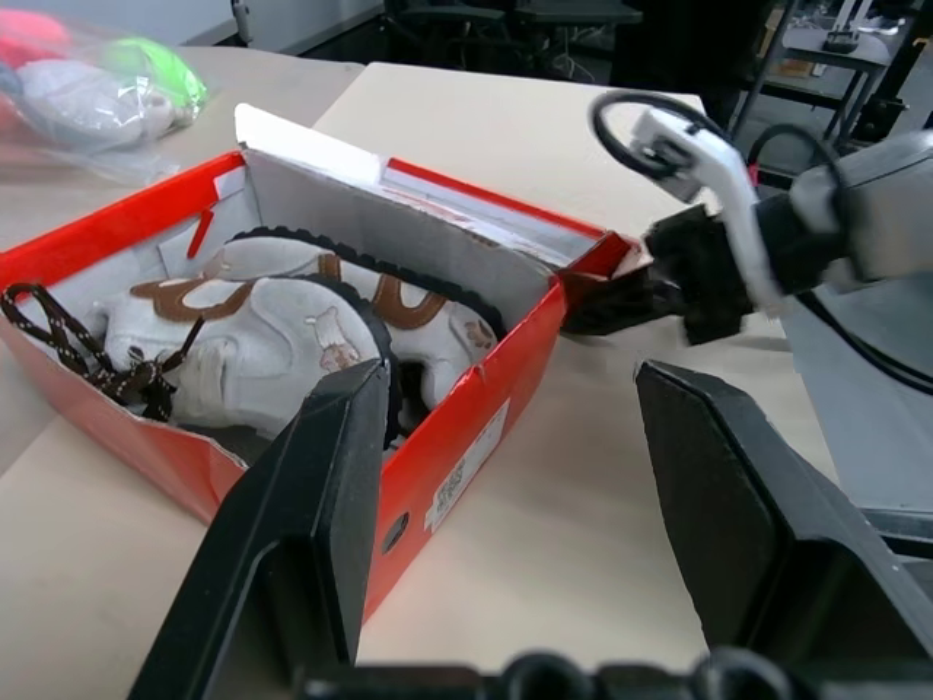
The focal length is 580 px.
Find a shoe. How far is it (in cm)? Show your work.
Pixel: (273, 334)
Endpoints: (112, 359), (392, 355)
Size in pixels = sqrt((392 - 112)^2 + (359 - 355)^2) = 280 px
True size: about 10.9 cm
Depth = focal length * true size / size in pixels = 580 * 10.9 / 280 = 22.6 cm
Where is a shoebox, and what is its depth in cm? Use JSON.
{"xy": [426, 222], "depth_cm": 27.5}
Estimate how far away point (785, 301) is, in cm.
27.0
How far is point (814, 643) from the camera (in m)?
0.067
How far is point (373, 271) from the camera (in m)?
0.272
